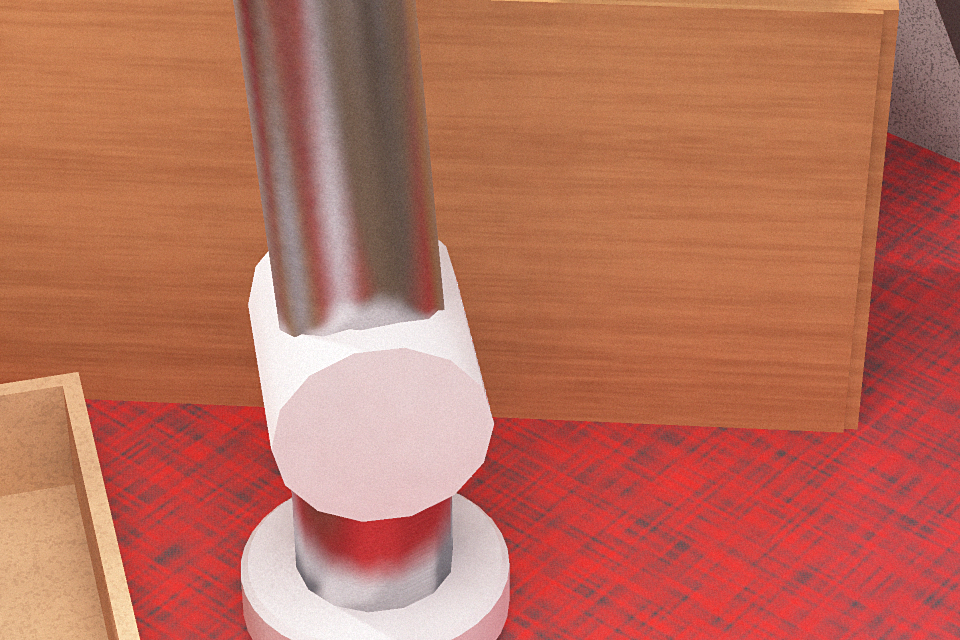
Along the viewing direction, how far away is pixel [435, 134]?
5.1 ft.

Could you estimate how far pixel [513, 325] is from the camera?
5.3 ft.

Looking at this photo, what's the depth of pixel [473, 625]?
4.8 ft.

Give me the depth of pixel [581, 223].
5.2 ft.

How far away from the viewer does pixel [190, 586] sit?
5.1 ft.

